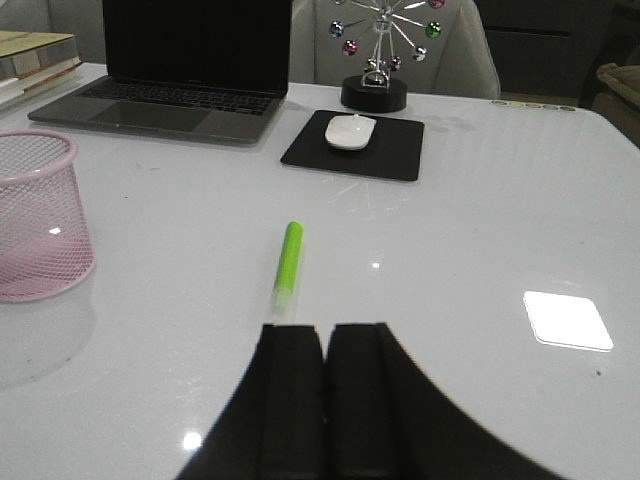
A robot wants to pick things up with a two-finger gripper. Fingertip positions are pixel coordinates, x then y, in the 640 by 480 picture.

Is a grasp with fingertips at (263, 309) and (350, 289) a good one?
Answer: No

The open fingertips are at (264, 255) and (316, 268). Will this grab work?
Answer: Yes

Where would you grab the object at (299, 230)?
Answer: [[267, 259], [311, 263]]

